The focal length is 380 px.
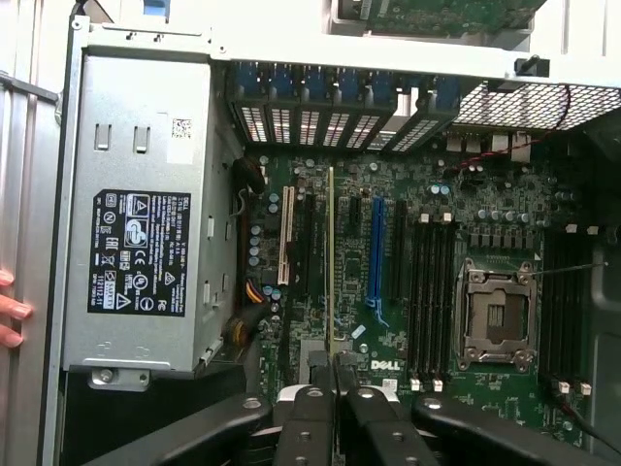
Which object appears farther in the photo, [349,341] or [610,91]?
[349,341]

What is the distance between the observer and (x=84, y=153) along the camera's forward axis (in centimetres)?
19.7

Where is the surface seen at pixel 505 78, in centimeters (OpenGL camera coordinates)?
(10.6, 8.6, -20.4)

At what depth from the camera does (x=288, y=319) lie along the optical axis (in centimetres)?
34.0

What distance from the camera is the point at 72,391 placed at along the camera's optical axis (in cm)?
19.4

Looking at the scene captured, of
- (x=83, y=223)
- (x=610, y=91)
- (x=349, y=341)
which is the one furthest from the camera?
(x=349, y=341)

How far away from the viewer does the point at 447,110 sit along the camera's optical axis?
24.5 centimetres

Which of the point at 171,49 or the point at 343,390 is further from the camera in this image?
the point at 171,49

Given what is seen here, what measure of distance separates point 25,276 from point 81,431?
0.749ft

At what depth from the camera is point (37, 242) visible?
1.166 ft

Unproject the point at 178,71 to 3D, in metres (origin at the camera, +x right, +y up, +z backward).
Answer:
(-0.069, 0.088, -0.200)

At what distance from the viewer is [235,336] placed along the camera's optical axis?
0.902ft

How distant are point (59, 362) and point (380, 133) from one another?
0.842ft

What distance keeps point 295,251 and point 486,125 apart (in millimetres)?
194

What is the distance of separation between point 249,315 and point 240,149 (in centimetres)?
13.9

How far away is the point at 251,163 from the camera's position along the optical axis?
0.282 metres

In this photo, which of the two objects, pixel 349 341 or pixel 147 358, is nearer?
pixel 147 358

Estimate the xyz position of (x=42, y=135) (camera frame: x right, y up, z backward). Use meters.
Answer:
(-0.253, 0.097, -0.358)

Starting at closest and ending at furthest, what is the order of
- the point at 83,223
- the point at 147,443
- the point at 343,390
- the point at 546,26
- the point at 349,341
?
the point at 147,443
the point at 343,390
the point at 83,223
the point at 349,341
the point at 546,26

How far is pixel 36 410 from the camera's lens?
0.343 meters

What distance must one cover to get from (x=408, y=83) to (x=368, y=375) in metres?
0.247

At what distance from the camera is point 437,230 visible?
0.348 meters

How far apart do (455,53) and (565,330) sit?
11.27 inches
